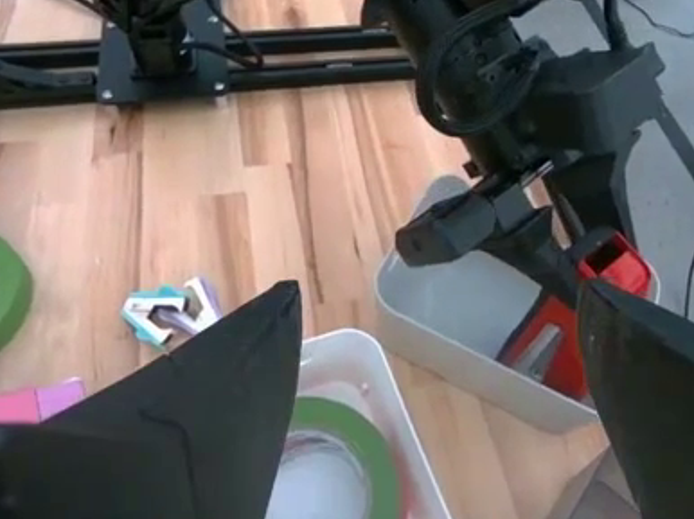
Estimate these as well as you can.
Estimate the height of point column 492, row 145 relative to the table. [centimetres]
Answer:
22.9 cm
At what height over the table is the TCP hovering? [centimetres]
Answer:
35.4 cm
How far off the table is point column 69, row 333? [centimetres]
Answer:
0.0 cm
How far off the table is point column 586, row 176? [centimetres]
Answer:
19.9 cm
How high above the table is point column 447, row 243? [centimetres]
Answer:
22.2 cm
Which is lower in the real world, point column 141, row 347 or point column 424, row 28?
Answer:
point column 141, row 347
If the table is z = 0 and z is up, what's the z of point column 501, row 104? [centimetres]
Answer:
24.9 cm
